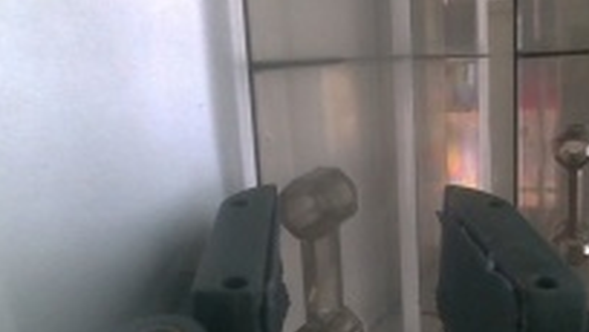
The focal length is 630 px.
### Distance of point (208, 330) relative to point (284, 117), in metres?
About 0.046 m

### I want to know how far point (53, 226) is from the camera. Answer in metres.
About 0.080 m

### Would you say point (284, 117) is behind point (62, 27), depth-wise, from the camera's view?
Yes

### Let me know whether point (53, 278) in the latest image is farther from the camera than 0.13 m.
No

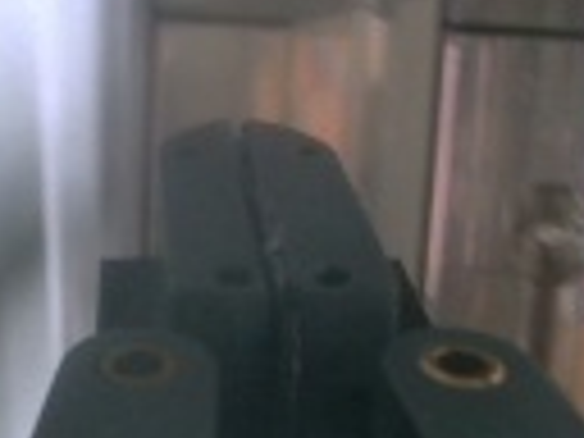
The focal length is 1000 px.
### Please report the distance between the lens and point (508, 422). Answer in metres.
About 0.066 m

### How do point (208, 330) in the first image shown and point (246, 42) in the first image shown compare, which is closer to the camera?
Point (208, 330) in the first image shown

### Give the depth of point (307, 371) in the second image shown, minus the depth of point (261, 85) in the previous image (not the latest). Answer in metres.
-0.024 m

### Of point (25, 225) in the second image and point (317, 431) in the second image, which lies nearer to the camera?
Point (317, 431) in the second image

